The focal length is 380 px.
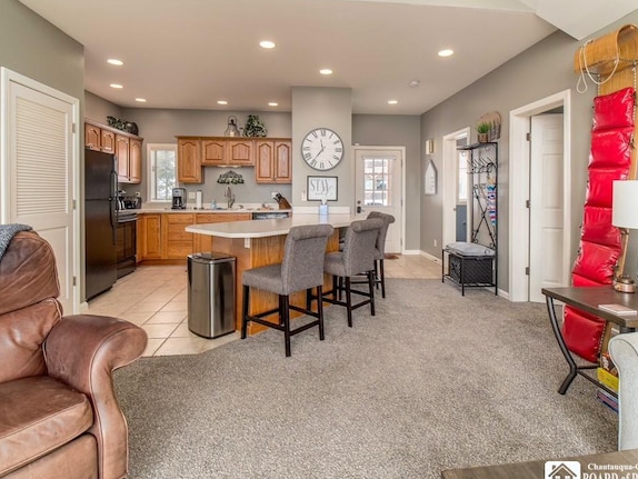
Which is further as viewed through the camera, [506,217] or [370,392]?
[506,217]

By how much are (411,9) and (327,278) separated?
2576 millimetres

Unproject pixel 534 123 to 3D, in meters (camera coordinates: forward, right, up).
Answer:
(3.99, 2.30, 1.24)

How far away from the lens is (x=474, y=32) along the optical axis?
11.3ft

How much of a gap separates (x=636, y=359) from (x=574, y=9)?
106 inches

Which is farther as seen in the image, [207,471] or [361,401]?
[361,401]

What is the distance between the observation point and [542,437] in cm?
181

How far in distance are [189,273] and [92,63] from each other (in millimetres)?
3062

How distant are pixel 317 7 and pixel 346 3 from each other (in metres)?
0.23

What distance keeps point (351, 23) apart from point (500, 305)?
3140 mm

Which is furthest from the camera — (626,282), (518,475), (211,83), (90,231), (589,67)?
(211,83)

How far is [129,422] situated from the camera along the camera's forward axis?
198 centimetres

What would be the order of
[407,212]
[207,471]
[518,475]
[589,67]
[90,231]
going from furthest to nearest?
[407,212] → [90,231] → [589,67] → [207,471] → [518,475]

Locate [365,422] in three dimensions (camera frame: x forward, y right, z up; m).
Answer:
(1.95, 0.24, -0.93)

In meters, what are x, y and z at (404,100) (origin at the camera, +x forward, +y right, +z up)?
(6.01, 1.36, 2.22)

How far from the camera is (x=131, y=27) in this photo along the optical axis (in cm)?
345

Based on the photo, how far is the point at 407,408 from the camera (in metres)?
2.09

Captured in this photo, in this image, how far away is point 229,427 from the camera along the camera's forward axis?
1.94 m

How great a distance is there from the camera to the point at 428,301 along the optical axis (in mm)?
4169

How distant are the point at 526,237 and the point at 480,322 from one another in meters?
1.28

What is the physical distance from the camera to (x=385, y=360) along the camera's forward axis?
2702 mm

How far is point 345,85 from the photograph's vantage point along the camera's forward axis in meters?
5.11
